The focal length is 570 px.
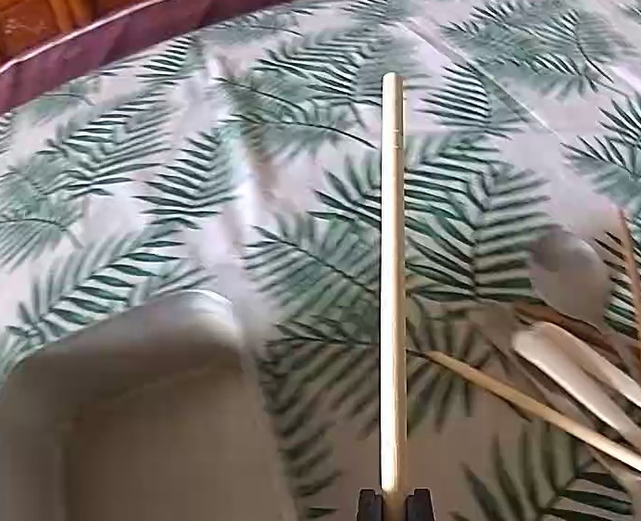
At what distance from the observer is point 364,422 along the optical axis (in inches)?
9.53

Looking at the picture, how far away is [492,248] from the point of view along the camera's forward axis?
29.8cm

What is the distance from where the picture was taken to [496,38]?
46.6 centimetres

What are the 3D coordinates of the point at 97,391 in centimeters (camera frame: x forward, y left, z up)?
(25.9, 11.0, -5.9)

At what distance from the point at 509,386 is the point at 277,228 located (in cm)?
16.3

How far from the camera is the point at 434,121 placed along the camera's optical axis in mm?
385

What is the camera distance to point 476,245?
301mm

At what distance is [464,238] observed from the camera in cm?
30.6

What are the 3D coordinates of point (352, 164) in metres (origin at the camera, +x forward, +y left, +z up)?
(0.365, -0.020, 0.062)

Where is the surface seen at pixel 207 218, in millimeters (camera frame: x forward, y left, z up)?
(354, 71, 28)

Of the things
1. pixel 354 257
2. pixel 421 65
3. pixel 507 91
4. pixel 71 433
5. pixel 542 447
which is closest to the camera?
pixel 542 447

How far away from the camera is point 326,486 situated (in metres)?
0.23

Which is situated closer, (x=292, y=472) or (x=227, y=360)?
(x=292, y=472)

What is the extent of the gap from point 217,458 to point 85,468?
0.232ft

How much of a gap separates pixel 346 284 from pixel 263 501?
12.2 cm

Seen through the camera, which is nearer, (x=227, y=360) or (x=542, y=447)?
(x=542, y=447)

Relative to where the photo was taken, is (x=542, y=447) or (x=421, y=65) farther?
(x=421, y=65)

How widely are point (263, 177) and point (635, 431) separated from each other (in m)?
0.27

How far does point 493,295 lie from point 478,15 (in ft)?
1.16

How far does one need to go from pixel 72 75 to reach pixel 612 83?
82.0 centimetres

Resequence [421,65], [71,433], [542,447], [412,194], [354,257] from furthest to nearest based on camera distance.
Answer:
[421,65], [412,194], [354,257], [71,433], [542,447]

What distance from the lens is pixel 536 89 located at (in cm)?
40.2

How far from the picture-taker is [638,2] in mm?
520
